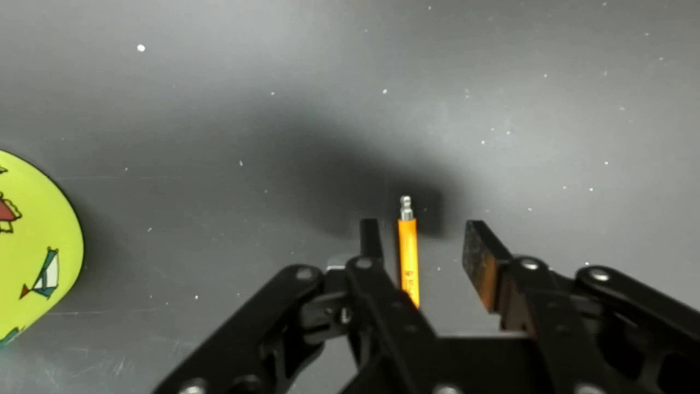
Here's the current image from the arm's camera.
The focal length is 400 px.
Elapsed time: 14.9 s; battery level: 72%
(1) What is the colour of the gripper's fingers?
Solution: Mostly black.
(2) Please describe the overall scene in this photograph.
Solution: The photograph looks down on a dark grey surface marked with small pale specks and faint scratches. A black gripper reaches in from the bottom edge, with a slender orange object with a metallic tip between its fingers. Part of a rounded yellow-green item decorated with small colourful pictures is visible at the left edge.
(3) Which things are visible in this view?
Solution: A black gripper, a slender orange object with a metallic tip, a rounded decorated item and a grey surface.
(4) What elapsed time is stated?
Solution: 14.9 s.
(5) Camera distance of point <449, 171>? A rough figure will do.
Solution: Approx. 0.19 meters
